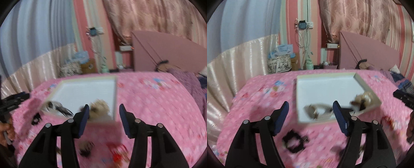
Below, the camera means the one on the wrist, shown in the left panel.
Measured from the camera, the shallow white box at [88, 90] is 14.5 in away.
The surface at [131, 30] appears at a camera distance of 30.5 in.
From the camera, the surface at [125, 50] is more distant than the surface at [59, 53] by 7.1 in.
Between the shallow white box at [88, 90] and the surface at [156, 97], the distance is 11.7 in.
